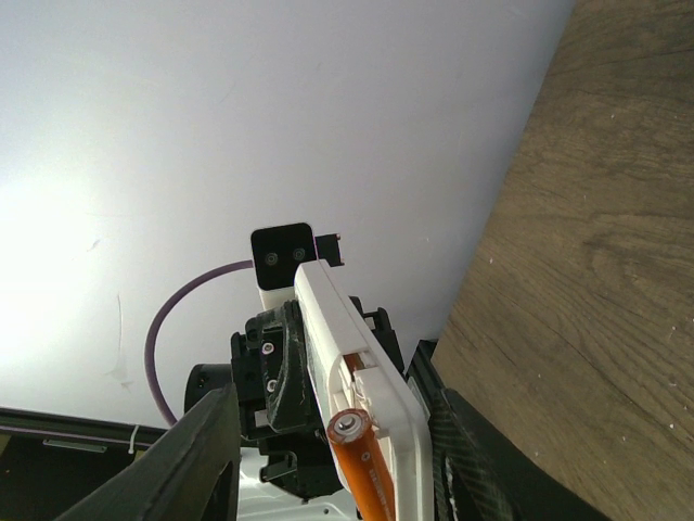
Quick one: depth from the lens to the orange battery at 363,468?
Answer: 97 mm.
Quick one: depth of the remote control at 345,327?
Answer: 136 mm.
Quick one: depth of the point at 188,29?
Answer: 558 mm.
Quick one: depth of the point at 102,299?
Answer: 676 mm.
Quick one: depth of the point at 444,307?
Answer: 761 mm.
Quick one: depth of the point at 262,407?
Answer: 248 mm.
